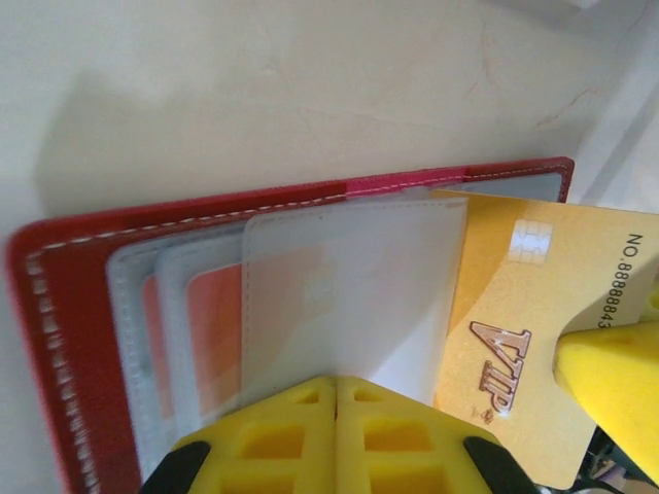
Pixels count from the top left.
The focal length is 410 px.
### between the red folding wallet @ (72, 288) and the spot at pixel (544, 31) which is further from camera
spot at pixel (544, 31)

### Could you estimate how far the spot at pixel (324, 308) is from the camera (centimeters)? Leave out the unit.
8.4

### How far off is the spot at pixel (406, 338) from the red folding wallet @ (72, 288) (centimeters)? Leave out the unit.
7.6

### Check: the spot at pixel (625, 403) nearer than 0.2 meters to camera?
Yes

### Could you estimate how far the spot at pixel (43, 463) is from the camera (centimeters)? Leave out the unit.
6.7

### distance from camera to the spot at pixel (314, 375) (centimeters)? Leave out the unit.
8.8

